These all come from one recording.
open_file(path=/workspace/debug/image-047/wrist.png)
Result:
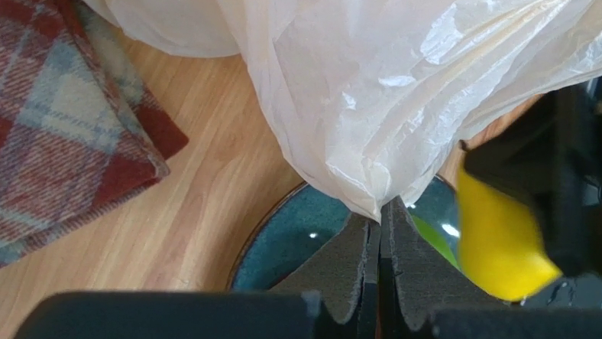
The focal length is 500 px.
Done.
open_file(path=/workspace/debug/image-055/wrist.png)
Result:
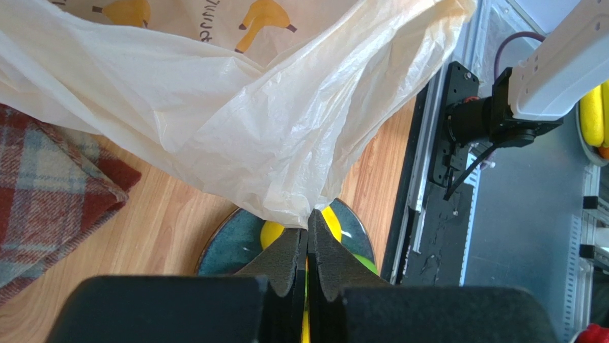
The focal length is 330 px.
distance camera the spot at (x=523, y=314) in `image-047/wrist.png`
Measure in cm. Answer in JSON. {"answer_cm": 3.2}
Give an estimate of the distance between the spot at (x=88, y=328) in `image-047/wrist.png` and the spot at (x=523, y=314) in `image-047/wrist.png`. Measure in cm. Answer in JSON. {"answer_cm": 2.9}
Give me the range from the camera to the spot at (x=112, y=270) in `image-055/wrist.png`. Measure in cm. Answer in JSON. {"answer_cm": 27.8}
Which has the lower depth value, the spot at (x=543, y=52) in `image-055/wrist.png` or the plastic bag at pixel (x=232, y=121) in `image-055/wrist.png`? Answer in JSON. {"answer": "plastic bag at pixel (x=232, y=121) in `image-055/wrist.png`"}
